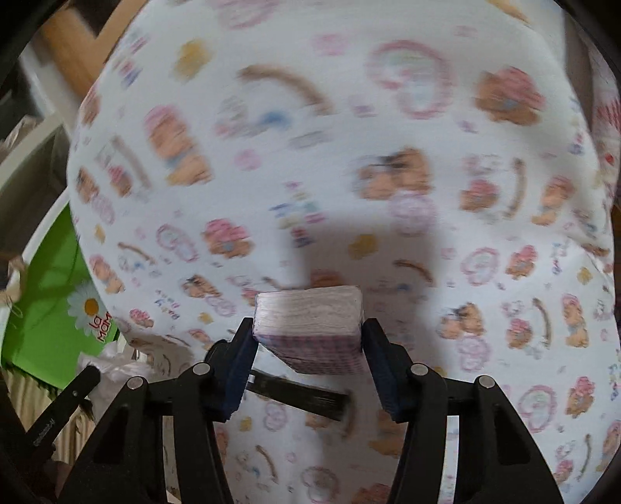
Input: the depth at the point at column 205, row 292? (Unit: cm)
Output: 18.2 cm.
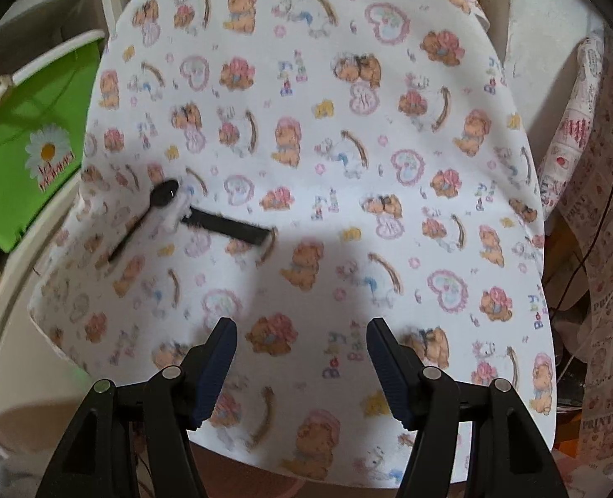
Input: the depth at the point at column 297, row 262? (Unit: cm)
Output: 19.2 cm.
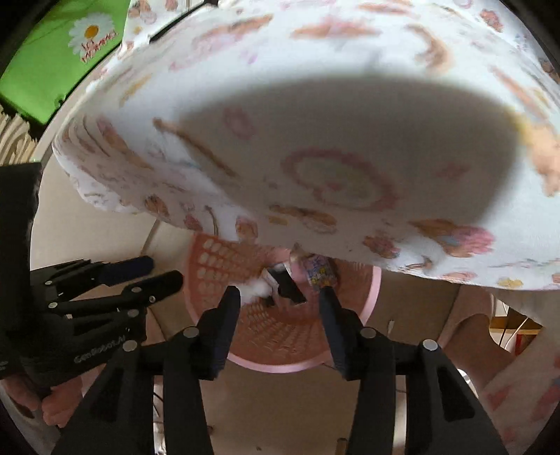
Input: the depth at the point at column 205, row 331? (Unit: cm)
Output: 7.8 cm.
